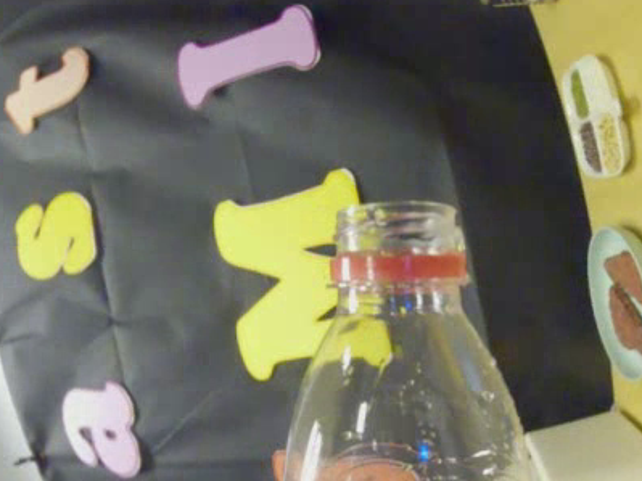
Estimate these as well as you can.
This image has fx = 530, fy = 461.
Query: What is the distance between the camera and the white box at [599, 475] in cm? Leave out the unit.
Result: 46.0
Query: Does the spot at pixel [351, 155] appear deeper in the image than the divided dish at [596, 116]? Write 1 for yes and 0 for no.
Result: 1
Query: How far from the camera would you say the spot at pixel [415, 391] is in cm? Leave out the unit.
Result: 9.3
